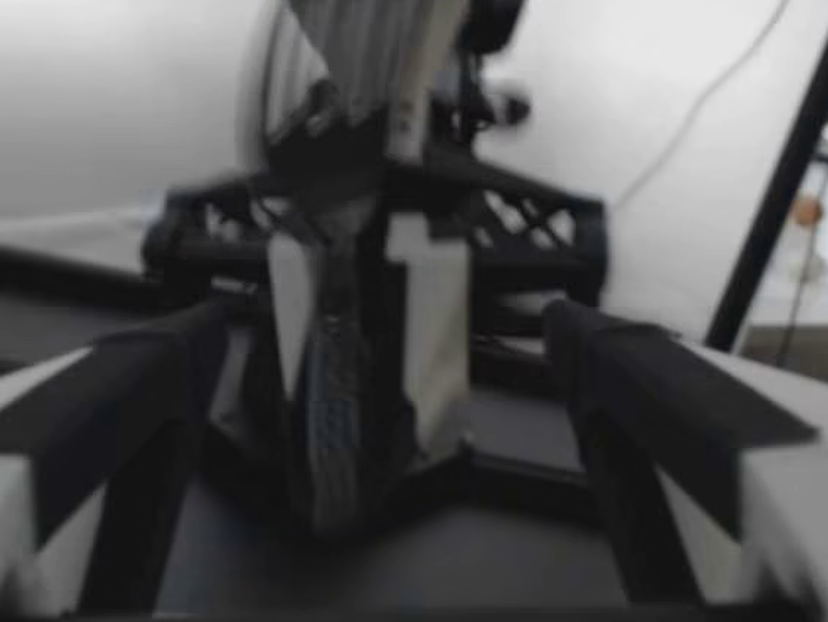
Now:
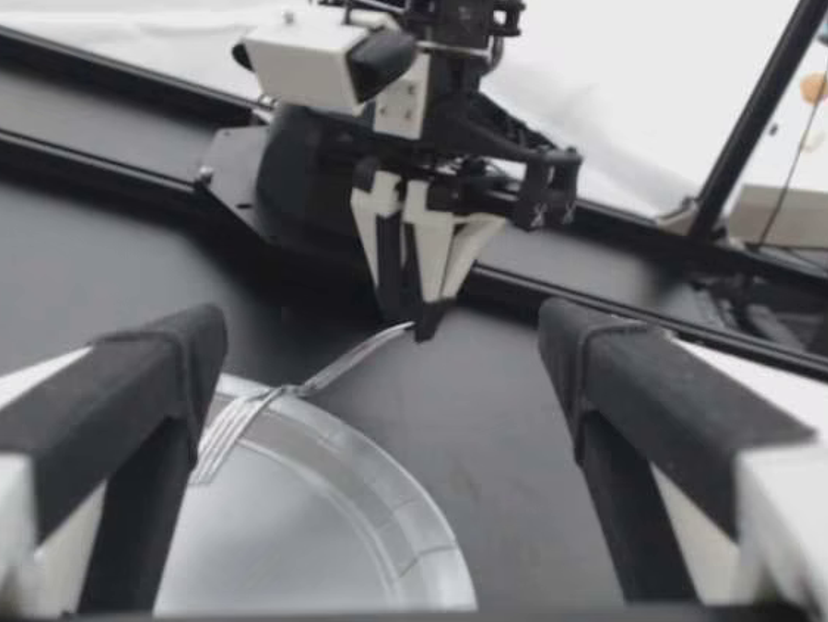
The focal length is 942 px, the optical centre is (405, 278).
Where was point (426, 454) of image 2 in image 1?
out of view
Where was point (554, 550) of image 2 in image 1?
out of view
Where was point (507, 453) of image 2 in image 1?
out of view
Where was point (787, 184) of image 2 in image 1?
[793, 321]
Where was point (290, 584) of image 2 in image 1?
out of view
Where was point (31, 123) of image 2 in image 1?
[8, 345]
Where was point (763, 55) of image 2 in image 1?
[751, 203]
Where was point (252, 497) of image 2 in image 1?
out of view
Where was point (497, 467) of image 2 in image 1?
out of view
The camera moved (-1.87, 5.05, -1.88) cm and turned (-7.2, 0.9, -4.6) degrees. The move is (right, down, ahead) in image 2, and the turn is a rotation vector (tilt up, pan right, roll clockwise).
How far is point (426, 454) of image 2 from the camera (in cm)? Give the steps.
Same point in image 1: out of view, so can't triangulate
Depth by eye: about 46.9 cm
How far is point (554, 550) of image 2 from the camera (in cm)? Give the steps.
Same point in image 1: out of view, so can't triangulate
Depth by eye: about 43.8 cm
